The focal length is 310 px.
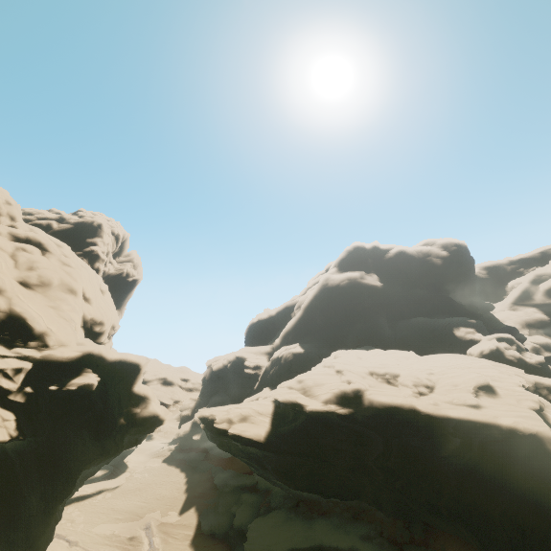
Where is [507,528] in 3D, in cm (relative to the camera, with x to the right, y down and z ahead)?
(1547, 1694, 2125)

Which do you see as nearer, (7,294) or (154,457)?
(7,294)

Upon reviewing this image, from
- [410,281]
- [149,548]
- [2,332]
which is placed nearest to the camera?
[2,332]

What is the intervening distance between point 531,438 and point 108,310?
1591 inches

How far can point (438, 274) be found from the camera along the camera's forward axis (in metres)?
72.4

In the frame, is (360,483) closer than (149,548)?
Yes

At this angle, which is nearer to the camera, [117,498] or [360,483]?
[360,483]

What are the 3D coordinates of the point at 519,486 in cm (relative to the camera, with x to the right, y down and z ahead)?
(1696, 1469, 2211)

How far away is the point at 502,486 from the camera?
22.5m

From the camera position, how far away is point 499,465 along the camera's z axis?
23303 millimetres

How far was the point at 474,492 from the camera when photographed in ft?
76.1

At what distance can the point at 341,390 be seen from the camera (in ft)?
100

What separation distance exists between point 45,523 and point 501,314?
9708cm

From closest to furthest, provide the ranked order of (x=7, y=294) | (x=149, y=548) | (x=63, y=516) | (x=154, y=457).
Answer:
(x=7, y=294), (x=149, y=548), (x=63, y=516), (x=154, y=457)

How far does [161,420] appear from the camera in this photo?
2362 centimetres

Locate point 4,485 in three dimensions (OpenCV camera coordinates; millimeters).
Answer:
(-15527, 12037, 17100)

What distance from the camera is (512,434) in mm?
24253

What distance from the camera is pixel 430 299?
6905 centimetres

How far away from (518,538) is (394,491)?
8666 mm

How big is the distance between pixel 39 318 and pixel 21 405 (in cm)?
696

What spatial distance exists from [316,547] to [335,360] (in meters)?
17.6

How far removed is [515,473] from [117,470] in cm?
5431

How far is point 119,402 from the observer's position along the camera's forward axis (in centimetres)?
2209
